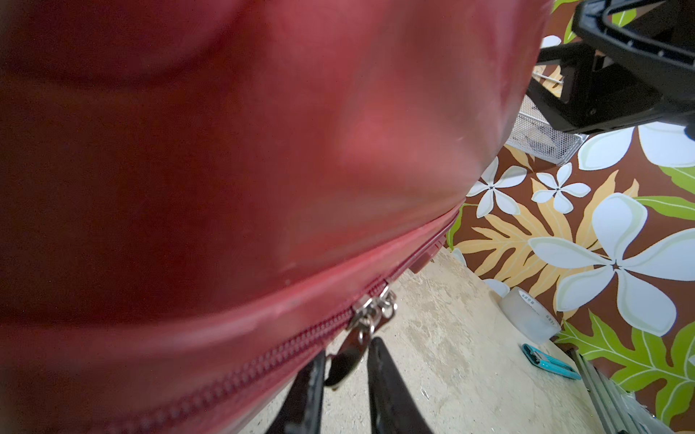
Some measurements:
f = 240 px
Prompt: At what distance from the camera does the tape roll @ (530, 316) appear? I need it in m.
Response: 0.464m

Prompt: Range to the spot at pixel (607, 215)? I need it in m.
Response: 0.503m

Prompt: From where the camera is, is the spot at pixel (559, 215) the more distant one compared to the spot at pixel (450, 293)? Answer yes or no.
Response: yes

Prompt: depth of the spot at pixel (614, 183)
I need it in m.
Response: 0.494m

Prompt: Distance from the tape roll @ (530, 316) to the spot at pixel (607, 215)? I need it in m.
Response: 0.265m

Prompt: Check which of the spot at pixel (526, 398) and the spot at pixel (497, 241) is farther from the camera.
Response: the spot at pixel (497, 241)

